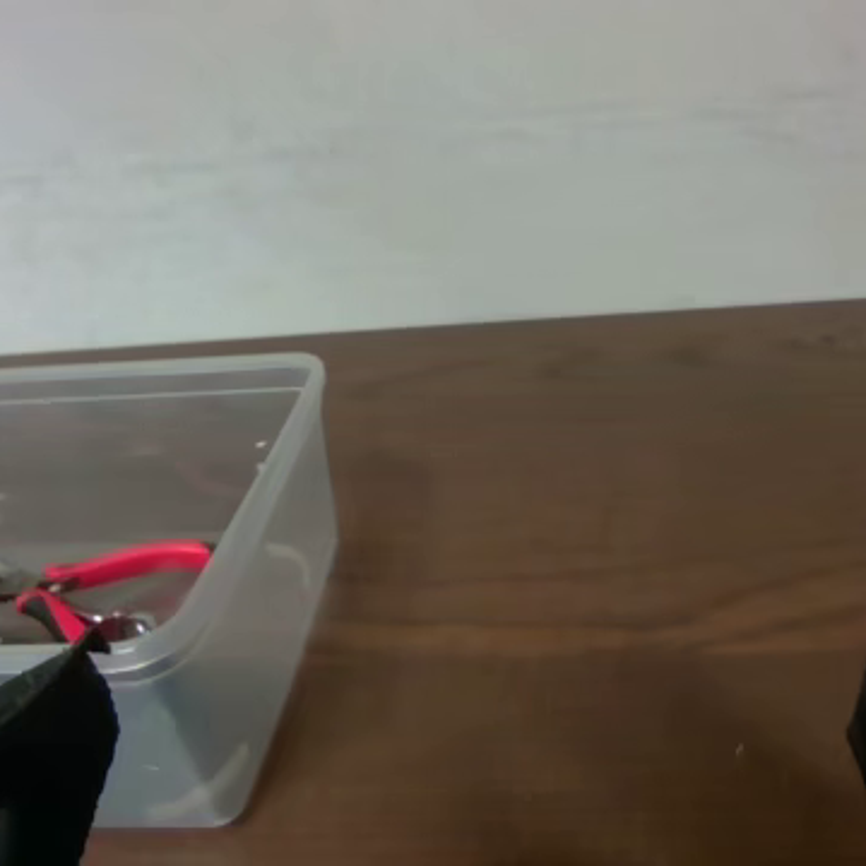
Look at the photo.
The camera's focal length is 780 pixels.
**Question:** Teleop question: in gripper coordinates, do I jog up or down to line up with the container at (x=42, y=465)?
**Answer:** It's down.

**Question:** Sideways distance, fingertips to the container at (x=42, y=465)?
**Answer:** Looks like 0.222 m to the left.

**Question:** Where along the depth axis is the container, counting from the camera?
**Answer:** About 0.394 m from the camera.

